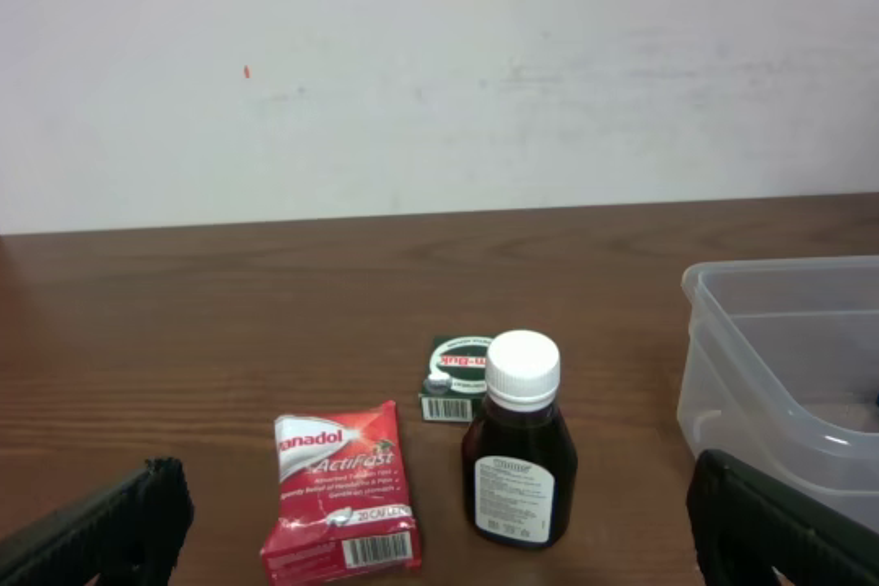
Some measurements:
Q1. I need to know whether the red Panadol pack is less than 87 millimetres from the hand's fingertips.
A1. No.

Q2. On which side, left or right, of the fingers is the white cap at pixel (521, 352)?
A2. Right.

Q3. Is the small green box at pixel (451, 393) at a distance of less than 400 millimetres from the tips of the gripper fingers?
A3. Yes.

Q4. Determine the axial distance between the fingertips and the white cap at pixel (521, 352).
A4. 112 millimetres.

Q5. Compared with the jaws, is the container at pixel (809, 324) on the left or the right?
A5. Right.

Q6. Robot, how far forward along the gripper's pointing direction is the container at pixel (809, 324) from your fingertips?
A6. 191 millimetres.

